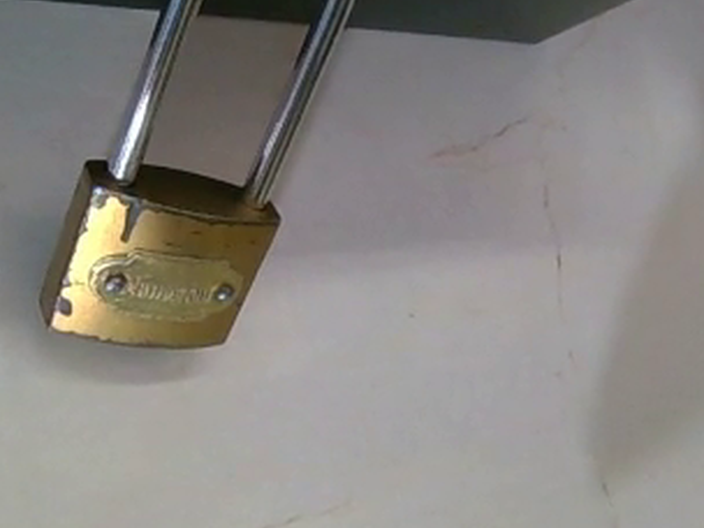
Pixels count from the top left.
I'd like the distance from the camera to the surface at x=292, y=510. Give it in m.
Around 0.165 metres.
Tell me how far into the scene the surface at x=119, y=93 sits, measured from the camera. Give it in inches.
Depth: 6.3 inches.
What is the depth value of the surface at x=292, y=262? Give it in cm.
17.5 centimetres or so.
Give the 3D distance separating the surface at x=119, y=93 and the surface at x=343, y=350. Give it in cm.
Around 6.2 centimetres.
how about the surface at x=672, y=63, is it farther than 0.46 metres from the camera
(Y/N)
N
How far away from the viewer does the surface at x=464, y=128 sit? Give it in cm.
Somewhere near 20.9 centimetres.
